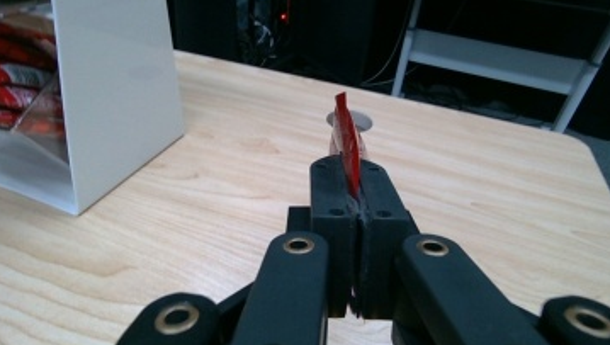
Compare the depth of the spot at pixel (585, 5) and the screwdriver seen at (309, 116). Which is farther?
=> I can't answer that: there isn't a screwdriver in the photo.
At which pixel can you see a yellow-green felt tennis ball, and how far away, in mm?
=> I can't tell, because I don't see any yellow-green felt tennis ball.
What depth does the camera see the spot at pixel (559, 289) at?
=> 236 mm
Looking at this photo, is the spot at pixel (221, 11) farther from the camera than the wooden table seen at (500, 196)? Reply YES or NO.
=> YES
